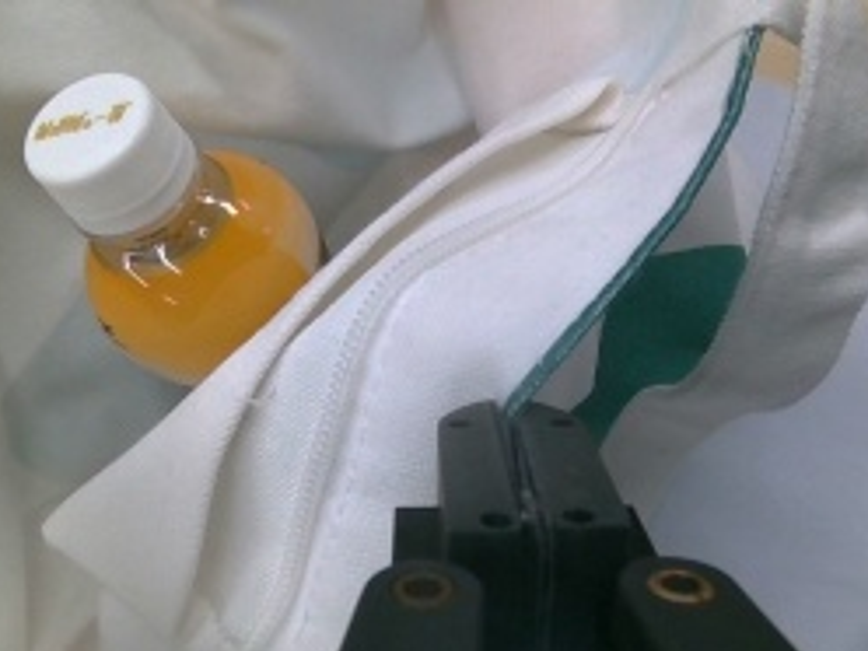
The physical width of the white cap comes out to 1.1 inches.
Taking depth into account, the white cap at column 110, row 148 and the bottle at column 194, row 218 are 0.9 inches apart.
